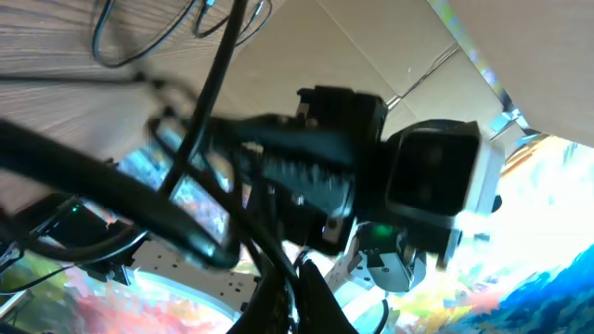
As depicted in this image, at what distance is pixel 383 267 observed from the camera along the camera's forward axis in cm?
26.8

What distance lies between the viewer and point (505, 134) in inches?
36.91

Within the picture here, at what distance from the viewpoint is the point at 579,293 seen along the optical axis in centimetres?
118.0

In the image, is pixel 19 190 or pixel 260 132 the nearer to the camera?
pixel 260 132

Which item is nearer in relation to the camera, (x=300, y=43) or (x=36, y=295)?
(x=300, y=43)

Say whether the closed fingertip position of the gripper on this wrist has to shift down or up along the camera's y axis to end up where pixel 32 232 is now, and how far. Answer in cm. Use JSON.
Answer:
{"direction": "down", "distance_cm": 5.5}

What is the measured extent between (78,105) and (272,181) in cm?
26.3

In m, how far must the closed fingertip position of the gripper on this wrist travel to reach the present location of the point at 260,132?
0.063

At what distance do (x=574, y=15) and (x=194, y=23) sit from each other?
1.835 feet

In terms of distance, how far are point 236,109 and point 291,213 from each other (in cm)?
79.9

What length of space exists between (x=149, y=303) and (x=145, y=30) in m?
1.389

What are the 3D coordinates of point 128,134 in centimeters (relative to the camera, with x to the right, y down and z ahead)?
(-30.2, -6.0, 53.5)

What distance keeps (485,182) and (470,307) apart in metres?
1.385

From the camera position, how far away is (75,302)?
136.1 cm

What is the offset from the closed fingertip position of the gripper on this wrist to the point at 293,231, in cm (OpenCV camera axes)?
(-0.2, 0.8, 10.1)

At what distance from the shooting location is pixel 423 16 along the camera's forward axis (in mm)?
820

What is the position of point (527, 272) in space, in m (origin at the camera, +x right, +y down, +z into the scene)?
(0.880, 0.401, 1.143)

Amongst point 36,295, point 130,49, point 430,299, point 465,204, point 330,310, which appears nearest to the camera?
point 330,310

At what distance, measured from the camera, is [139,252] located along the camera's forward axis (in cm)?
45.1

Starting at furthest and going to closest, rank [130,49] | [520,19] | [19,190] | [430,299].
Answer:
1. [430,299]
2. [520,19]
3. [19,190]
4. [130,49]

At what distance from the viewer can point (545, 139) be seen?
941 mm

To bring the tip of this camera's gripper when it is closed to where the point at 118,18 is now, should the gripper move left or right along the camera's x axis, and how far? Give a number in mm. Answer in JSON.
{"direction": "left", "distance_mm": 140}

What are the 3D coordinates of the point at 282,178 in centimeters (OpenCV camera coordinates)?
(-0.7, 0.5, 13.9)

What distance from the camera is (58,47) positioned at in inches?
8.00

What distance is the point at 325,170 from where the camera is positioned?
0.150 metres

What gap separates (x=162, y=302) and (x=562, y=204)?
5.297ft

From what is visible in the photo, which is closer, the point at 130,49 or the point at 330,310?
the point at 330,310
